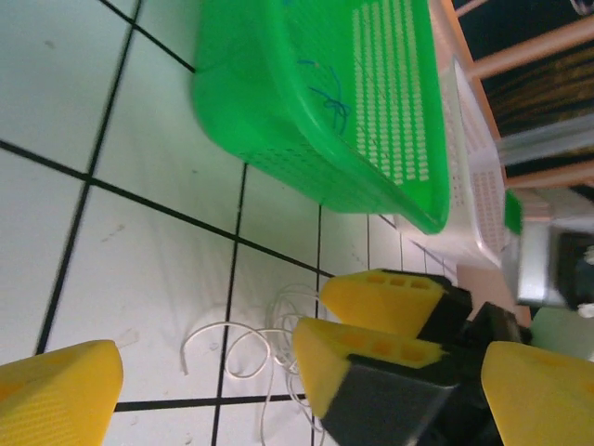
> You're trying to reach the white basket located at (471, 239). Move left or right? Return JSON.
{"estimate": "right"}
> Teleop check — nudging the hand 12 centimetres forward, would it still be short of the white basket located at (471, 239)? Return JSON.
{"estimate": true}
